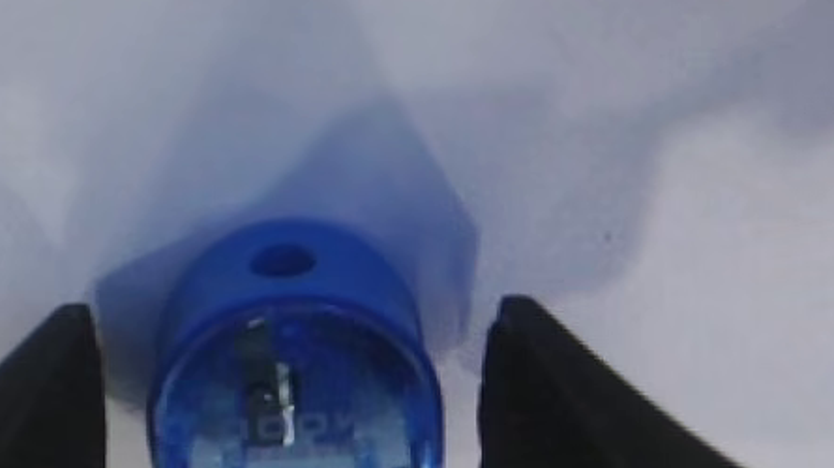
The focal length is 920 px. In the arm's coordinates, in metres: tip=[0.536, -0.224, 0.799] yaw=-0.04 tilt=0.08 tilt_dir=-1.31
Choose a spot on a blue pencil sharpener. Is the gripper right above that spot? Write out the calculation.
Blue pencil sharpener: at (295, 386)
Spot straight below the gripper: (288, 327)
Error right in the picture ~ 0.001 m
Error up in the picture ~ 0.003 m
Picture right, in the arm's axes = (cos(yaw), sin(yaw)) = (cos(-0.04), sin(-0.04)) = (0.999, -0.040)
Picture up, in the arm's axes = (-sin(yaw), cos(yaw)) = (0.040, 0.999)
Move = error right * picture right + error up * picture up = 0.001 * (0.999, -0.040) + 0.003 * (0.040, 0.999) = (0.001, 0.003) m
Goal = tip + move = (0.536, -0.224) + (0.001, 0.003) = (0.537, -0.221) m
Length of the move = sqrt(0.001**2 + 0.003**2) = 0.003 m
Lined up (within 0.02 m)? 0.003 < 0.02, so yes
